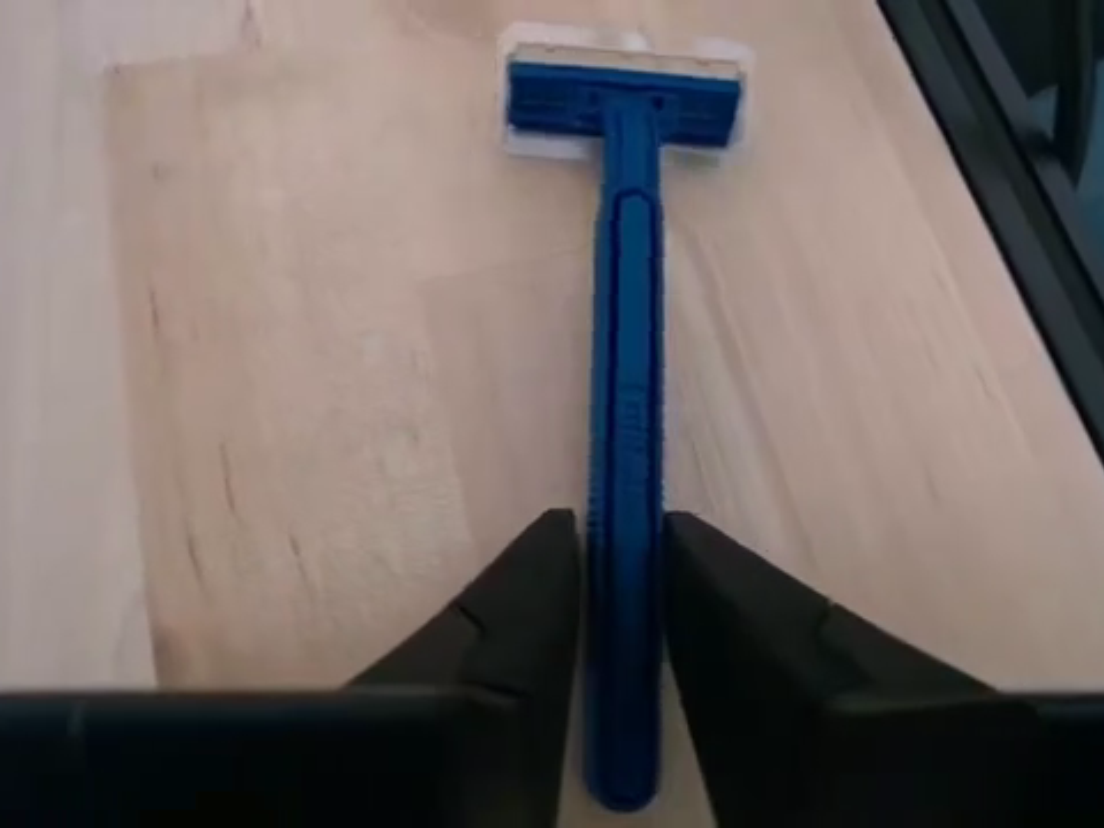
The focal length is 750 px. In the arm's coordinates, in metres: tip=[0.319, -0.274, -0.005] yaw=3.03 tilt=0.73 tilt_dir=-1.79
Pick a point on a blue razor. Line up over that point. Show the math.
Blue razor: at (624, 392)
Where the gripper would land: (620, 550)
Gap right in the image ≈ -0.001 m
Gap up in the image ≈ 0.020 m
Image right, in the arm's axes = (cos(yaw), sin(yaw)) = (cos(3.03), sin(3.03)) = (-0.994, 0.111)
Image up, in the arm's axes = (-sin(yaw), cos(yaw)) = (-0.111, -0.994)
Move = gap right · image right + gap up · image up = -0.001 · (-0.994, 0.111) + 0.020 · (-0.111, -0.994) = (-0.001, -0.020) m
New position = tip + move = (0.319, -0.274) + (-0.001, -0.020) = (0.318, -0.294) m
Distance to move = √((-0.001)² + (-0.020)²) = 0.02002 m
Lined up to begin with (within 0.02 m)? 0.02002 ≥ 0.02, so no
